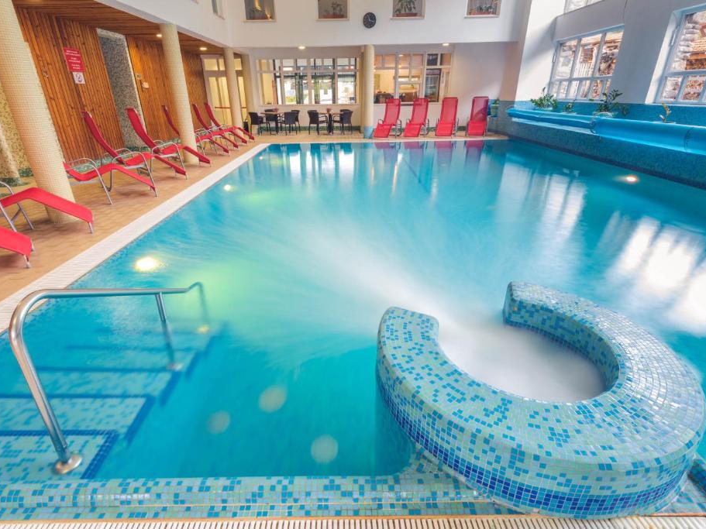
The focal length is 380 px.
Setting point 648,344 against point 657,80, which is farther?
point 657,80

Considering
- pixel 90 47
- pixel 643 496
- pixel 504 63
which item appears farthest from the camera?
pixel 504 63

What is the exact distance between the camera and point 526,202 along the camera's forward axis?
573 cm

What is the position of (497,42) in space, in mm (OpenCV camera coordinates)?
(4748, -7330, 12580)

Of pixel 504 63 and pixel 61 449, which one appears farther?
pixel 504 63

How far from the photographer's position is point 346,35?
39.1 ft

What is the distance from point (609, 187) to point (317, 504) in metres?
7.18

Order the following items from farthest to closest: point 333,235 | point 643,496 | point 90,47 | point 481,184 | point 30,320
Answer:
1. point 90,47
2. point 481,184
3. point 333,235
4. point 30,320
5. point 643,496

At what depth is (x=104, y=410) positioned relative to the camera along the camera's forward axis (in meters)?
1.97

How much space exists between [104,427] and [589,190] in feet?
23.4

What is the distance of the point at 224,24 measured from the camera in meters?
11.2

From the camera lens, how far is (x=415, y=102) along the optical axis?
12.3 meters

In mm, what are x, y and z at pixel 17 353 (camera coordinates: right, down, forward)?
(-1130, 300, 1223)

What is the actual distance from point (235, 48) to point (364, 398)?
13682mm

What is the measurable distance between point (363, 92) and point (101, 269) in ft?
37.1

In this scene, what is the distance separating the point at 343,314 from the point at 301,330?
394mm

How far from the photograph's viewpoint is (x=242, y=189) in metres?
6.56

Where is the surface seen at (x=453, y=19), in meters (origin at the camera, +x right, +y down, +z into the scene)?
(3.13, -7.66, 11.89)

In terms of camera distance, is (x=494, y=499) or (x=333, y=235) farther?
(x=333, y=235)

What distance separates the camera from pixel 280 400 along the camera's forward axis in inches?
84.4

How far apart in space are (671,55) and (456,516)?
990 centimetres

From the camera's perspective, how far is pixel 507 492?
4.48 feet

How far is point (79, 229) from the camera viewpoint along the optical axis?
4314 mm
